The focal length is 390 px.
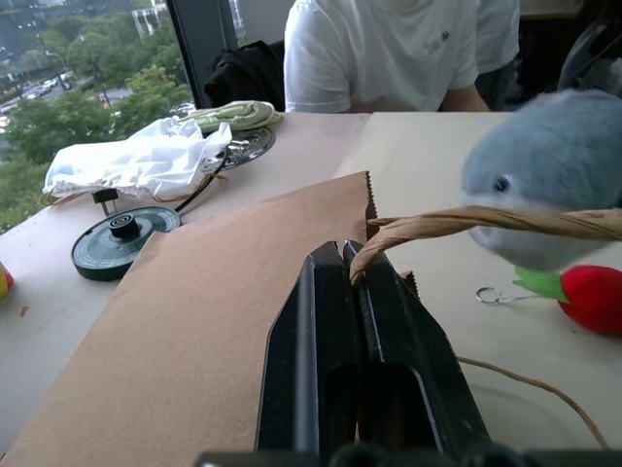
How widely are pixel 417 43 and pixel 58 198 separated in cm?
69.6

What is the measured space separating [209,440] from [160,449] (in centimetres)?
1.6

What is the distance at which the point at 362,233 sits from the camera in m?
0.142

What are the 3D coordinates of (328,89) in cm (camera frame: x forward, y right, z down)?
(78.6, 4.1, -30.2)

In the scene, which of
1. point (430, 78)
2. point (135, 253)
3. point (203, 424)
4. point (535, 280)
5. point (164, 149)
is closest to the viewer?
point (203, 424)

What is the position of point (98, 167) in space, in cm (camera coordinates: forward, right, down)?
(51.1, -28.3, -9.3)

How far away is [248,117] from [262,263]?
533mm

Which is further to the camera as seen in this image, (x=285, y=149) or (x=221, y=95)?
(x=221, y=95)

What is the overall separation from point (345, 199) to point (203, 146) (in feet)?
1.321

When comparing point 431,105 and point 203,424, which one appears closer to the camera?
point 203,424

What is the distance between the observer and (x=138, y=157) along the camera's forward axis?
511 millimetres

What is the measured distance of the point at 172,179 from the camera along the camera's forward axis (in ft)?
1.578

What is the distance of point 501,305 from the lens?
281 mm

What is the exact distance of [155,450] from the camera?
0.118 m

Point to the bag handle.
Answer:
(466, 222)

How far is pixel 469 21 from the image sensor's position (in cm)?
79.0

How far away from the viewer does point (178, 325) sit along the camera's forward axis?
16.2 cm

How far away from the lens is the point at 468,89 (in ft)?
2.816
